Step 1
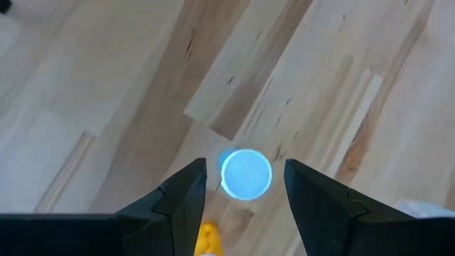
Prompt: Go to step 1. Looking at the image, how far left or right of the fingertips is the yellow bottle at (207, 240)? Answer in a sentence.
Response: Lining my fingers up with the yellow bottle at (207, 240) takes a sideways move of 2.7 cm left.

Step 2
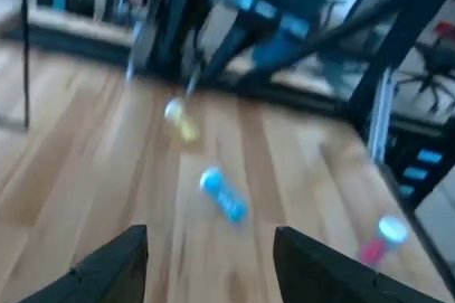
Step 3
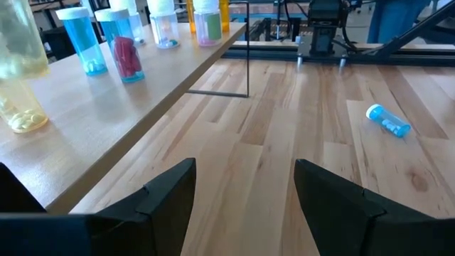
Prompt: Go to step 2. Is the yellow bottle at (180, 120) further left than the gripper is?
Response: yes

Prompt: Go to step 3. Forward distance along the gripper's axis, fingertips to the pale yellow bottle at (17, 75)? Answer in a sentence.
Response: Depth-wise, along the approach, the pale yellow bottle at (17, 75) lies in front of the fingers by 5.4 cm.

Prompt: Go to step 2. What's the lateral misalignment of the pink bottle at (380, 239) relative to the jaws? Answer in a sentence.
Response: I need to move sideways to line up with the pink bottle at (380, 239), and the move is 19.0 cm right.

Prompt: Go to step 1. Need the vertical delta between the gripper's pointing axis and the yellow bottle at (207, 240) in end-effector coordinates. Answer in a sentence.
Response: The vertical component of the yellow bottle at (207, 240)'s offset from the gripper axis, in the wrist image, is 8.1 cm down.

